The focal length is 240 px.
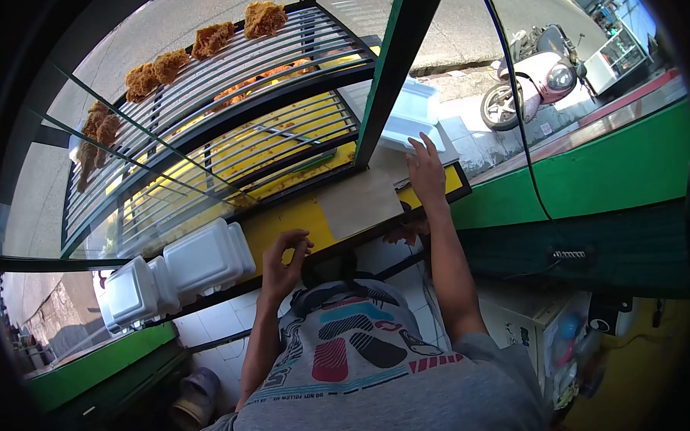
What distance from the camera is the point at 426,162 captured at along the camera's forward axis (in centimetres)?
41.8

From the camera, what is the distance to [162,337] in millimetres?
958

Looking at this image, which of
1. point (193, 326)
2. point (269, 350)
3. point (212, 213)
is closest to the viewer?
point (269, 350)

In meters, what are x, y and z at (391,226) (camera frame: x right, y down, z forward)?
(0.115, 0.028, 0.571)

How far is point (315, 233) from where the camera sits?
549 millimetres

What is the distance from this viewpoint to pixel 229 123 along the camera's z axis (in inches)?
8.88

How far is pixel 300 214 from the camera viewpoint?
1.829 ft

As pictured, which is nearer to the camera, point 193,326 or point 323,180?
point 323,180

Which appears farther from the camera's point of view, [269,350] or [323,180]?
[323,180]

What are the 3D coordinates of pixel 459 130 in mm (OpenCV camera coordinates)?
(884, -654, 1584)

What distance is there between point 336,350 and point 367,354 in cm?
4.3

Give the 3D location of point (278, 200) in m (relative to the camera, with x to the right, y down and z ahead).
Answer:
(-0.159, -0.035, 0.548)

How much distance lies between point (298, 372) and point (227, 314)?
1.270 metres

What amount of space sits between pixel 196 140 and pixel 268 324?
0.312 m

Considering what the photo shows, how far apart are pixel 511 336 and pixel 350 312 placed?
0.761 metres

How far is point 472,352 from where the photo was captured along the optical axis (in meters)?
0.247

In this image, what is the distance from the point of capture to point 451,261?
1.249 feet

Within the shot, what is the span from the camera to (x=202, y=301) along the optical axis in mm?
477

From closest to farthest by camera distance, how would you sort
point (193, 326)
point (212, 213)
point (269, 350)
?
1. point (269, 350)
2. point (212, 213)
3. point (193, 326)

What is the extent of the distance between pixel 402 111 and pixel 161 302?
2.496 feet

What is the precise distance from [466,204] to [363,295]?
562 millimetres

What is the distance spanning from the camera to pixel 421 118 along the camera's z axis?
57.7cm
